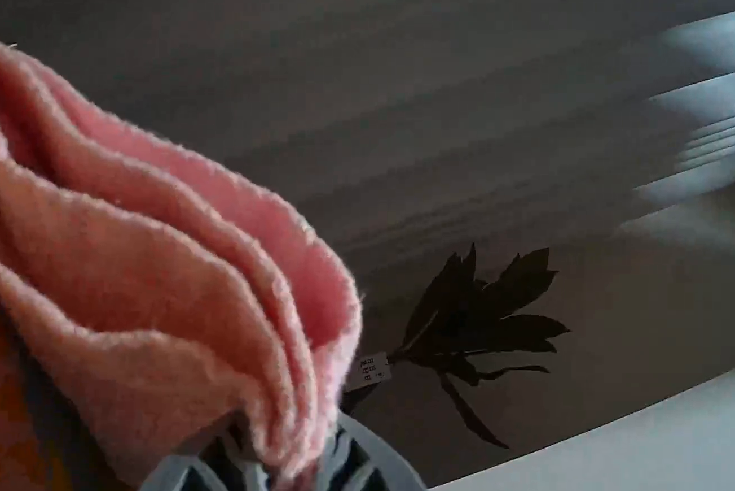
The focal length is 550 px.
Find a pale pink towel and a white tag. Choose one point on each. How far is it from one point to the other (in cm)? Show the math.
Pale pink towel: pixel (172, 294), depth ~ 11.7 cm
White tag: pixel (373, 368), depth ~ 136.2 cm
Offset across the image ~ 34.2 cm
Depth offset = 136.2 - 11.7 = 124.5 cm
Total distance = sqrt(offset across the image**2 + depth offset**2) = sqrt(34.2**2 + 124.5**2) = 129.1 cm
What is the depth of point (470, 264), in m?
1.491
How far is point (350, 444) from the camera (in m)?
0.107
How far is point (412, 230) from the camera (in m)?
1.432
